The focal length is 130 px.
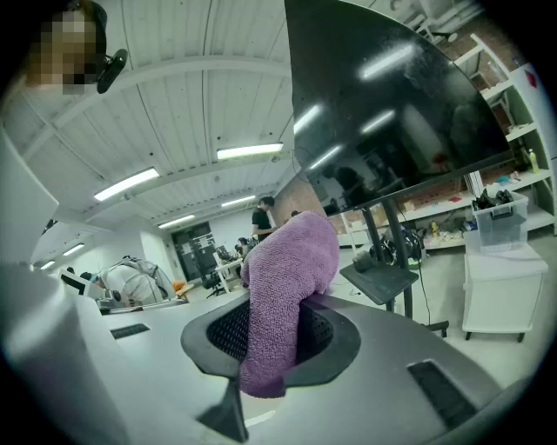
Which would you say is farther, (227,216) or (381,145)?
(227,216)

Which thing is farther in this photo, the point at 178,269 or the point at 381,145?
the point at 178,269

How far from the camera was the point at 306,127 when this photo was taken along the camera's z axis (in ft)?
2.22

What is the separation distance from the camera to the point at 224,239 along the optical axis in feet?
16.31

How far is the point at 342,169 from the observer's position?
58.3 centimetres

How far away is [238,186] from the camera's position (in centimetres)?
426.3

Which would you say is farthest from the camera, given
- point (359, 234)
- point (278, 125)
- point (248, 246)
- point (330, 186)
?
point (248, 246)

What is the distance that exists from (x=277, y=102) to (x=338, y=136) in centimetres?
197.9

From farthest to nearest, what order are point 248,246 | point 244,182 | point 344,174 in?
point 244,182 → point 248,246 → point 344,174

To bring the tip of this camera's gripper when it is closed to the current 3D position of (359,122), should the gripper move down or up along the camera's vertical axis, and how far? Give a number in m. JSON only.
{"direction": "up", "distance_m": 0.380}

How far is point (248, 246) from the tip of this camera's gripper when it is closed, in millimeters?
3194

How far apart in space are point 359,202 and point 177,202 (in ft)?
14.91

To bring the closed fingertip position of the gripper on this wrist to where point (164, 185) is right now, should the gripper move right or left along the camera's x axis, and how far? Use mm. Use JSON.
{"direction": "left", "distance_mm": 2387}

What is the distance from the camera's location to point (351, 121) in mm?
346

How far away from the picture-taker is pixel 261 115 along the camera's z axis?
5.960 feet

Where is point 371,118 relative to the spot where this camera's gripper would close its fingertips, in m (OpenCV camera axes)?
(0.282, -0.358, 0.160)

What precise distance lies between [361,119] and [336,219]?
322.6 cm

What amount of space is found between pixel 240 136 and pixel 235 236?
370.9 cm

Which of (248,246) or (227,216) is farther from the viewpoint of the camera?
(227,216)

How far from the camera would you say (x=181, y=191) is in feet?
10.14

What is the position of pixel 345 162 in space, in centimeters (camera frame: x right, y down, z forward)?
(31.9, -28.3, 52.1)

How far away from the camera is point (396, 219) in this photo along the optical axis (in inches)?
20.21

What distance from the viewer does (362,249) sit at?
6.791 ft

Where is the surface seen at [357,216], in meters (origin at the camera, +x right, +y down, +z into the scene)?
(1.806, -0.170, 2.631)

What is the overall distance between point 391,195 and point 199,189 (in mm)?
4134

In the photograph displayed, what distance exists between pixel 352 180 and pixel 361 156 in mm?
156

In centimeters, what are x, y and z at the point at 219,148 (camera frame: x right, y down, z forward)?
(-107.7, -148.3, 223.1)
